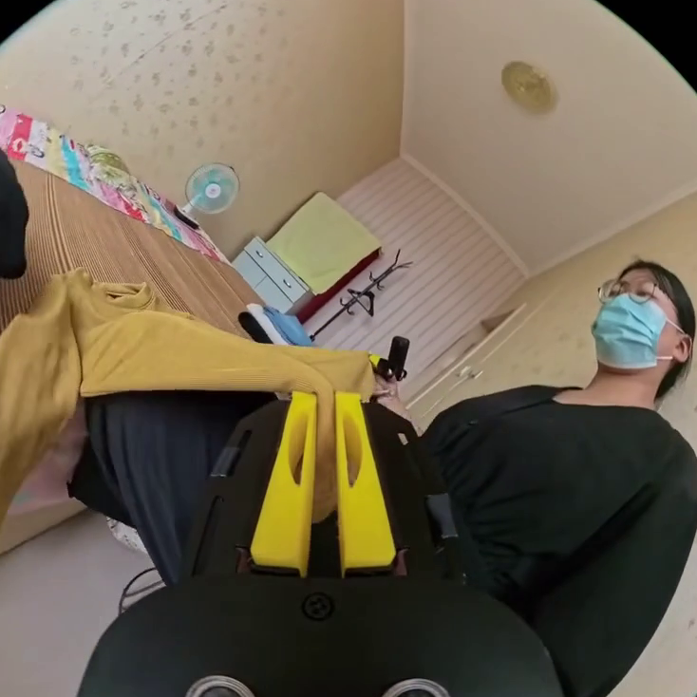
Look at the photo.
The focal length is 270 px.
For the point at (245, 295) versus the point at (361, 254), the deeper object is the point at (361, 254).
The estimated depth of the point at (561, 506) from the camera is twenty centimetres.
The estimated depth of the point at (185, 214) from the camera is one hundred sixty-five centimetres.
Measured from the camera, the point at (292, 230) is two hundred eighty-nine centimetres away.
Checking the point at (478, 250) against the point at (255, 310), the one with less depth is the point at (255, 310).
